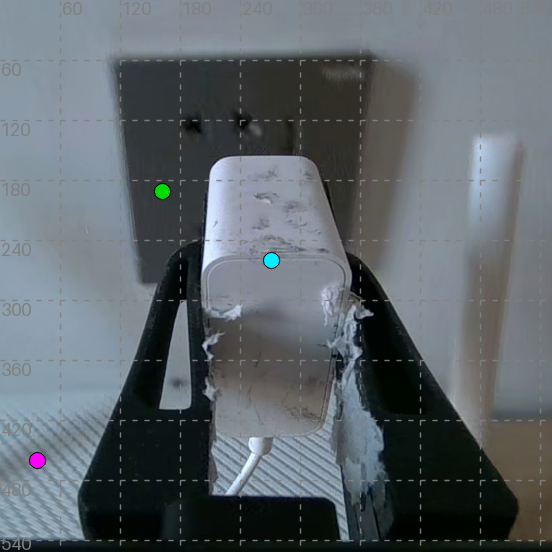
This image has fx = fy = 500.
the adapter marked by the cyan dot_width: 2.8 centimeters
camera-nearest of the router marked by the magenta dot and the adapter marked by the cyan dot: The adapter
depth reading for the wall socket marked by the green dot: 19.3 centimeters
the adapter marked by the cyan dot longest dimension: 6.8 centimeters
